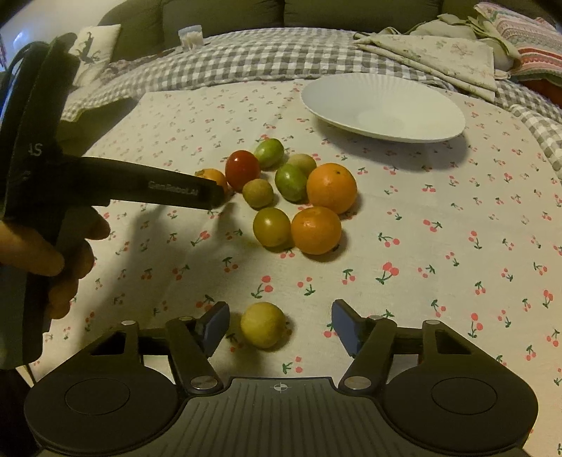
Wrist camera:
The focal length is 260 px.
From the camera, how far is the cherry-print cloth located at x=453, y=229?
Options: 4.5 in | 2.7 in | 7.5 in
7.5 in
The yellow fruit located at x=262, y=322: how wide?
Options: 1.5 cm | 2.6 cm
2.6 cm
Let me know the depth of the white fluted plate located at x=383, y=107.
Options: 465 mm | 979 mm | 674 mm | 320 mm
320 mm
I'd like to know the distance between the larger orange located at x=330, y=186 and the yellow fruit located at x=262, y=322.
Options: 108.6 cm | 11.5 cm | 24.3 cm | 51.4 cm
11.5 cm
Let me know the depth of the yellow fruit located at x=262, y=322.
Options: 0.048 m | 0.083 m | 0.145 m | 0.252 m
0.145 m
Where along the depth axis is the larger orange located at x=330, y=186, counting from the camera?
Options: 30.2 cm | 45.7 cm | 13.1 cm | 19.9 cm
19.9 cm
